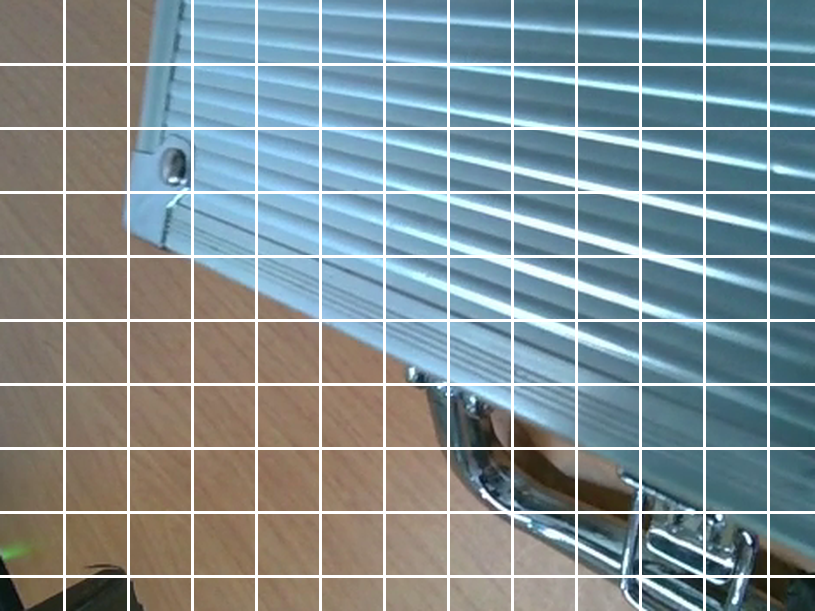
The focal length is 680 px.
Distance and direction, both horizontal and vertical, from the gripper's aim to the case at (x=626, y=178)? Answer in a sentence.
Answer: 1.5 centimeters to the right and 6.1 centimeters up should do it.
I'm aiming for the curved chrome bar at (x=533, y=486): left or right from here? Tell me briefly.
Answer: Hmm, right.
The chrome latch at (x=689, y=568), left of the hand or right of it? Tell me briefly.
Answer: Confirmed: right.
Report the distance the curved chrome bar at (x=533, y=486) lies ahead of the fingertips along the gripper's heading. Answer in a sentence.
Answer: That'd be 4.2 centimeters.
